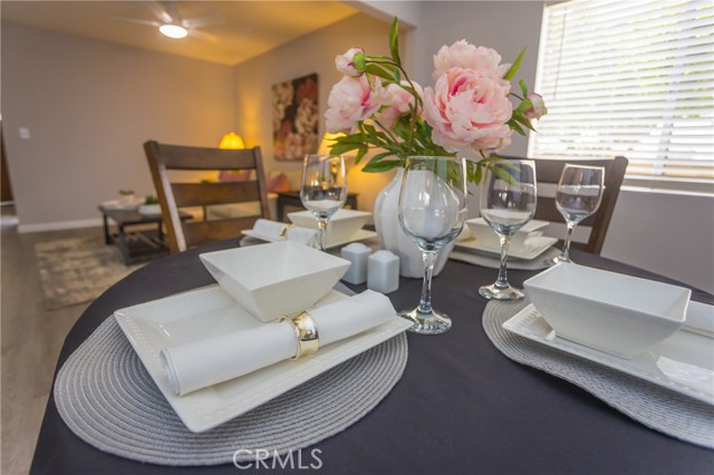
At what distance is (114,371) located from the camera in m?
0.37

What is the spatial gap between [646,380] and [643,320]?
0.24 ft

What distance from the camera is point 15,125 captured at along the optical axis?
394 centimetres

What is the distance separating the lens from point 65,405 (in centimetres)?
32

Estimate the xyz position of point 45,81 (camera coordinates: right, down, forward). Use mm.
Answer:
(-3784, -1888, 4066)

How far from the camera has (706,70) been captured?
164cm

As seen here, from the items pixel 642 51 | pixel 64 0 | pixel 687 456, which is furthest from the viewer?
pixel 64 0

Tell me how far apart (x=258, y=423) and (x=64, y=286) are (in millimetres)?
2912

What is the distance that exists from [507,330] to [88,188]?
5.59 metres

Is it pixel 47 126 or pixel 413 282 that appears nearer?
pixel 413 282

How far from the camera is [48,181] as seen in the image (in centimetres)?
421

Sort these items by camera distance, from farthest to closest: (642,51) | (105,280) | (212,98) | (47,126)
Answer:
(212,98), (47,126), (105,280), (642,51)

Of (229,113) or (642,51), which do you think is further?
(229,113)

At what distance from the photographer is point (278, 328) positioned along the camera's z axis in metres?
0.37

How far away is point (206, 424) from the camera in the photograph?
0.27 m

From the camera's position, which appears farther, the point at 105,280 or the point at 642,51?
the point at 105,280

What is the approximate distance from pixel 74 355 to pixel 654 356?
713 mm

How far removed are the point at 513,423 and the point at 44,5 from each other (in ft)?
16.5

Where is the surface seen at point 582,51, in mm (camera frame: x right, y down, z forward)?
(1365, -1123, 2025)

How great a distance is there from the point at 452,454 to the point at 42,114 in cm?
573

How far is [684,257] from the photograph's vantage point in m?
1.78

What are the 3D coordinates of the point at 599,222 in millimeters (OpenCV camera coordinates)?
(823, -51, 1137)

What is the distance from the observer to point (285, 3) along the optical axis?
3.15 metres
